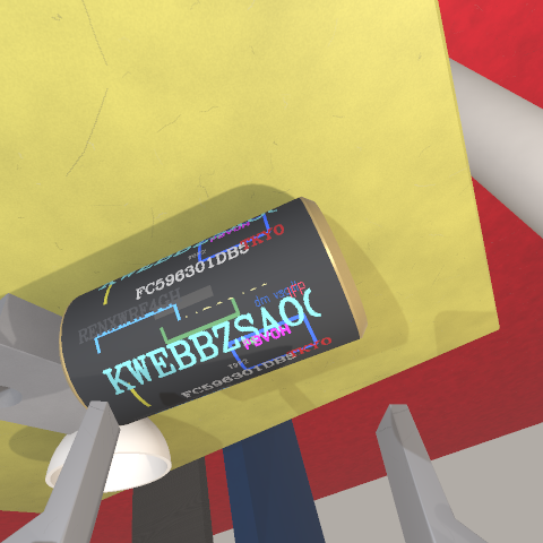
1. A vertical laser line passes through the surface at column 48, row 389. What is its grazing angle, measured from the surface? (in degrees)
90°.
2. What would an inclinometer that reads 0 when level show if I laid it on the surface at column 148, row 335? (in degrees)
53°.
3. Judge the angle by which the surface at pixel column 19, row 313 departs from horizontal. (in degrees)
90°.
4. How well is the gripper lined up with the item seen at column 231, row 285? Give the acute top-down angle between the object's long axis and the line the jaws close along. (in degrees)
22°.
